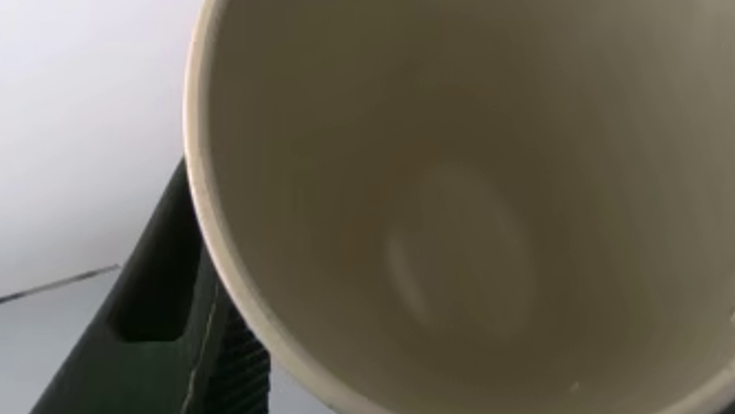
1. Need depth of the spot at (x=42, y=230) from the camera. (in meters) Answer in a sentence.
The range from the camera to the spot at (x=42, y=230) is 0.365 m.
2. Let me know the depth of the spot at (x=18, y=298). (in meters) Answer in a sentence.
From the viewpoint of this photo, the spot at (x=18, y=298) is 0.406 m away.
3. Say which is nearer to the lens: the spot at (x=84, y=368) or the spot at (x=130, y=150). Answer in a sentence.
Looking at the spot at (x=84, y=368) and the spot at (x=130, y=150), the camera sits closer to the spot at (x=84, y=368).
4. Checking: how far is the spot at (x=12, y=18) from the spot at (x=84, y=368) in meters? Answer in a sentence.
The distance of the spot at (x=12, y=18) from the spot at (x=84, y=368) is about 0.222 m.
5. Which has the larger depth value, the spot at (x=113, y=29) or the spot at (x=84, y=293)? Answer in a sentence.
Comparing the spot at (x=113, y=29) with the spot at (x=84, y=293), the object at greater depth is the spot at (x=84, y=293).
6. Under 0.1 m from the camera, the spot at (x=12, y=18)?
No
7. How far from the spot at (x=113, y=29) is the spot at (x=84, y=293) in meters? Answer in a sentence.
Going straight from the spot at (x=84, y=293) to the spot at (x=113, y=29) covers 0.188 m.
